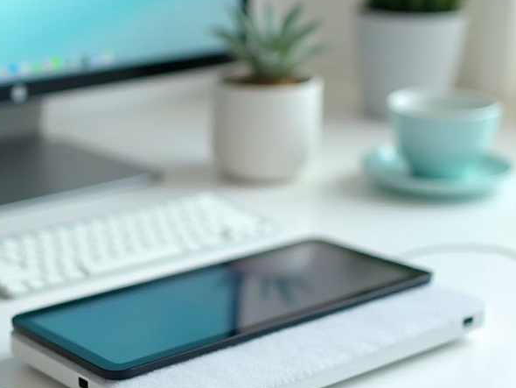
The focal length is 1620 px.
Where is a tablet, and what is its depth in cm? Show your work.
Pixel: (213, 306)
Endpoints: (31, 339), (428, 271)
Span in the image = √((428 - 31)² + (339 - 271)²) = 403 px
Real span ≈ 25.3 cm
Depth = focal length × real span / span in the image = 1620 × 25.3 / 403 = 101.7 cm
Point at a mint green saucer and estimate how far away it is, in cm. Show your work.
Pixel: (431, 187)
Endpoints: (366, 172), (506, 175)
Span in the image = √((506 - 366)² + (175 - 172)²) = 140 px
Real span ≈ 11.3 cm
Depth = focal length × real span / span in the image = 1620 × 11.3 / 140 = 130.8 cm
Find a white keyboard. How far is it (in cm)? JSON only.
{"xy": [112, 244], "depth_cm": 114.9}
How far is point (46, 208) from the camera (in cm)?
125.8
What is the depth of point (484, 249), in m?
1.165
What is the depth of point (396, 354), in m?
0.987
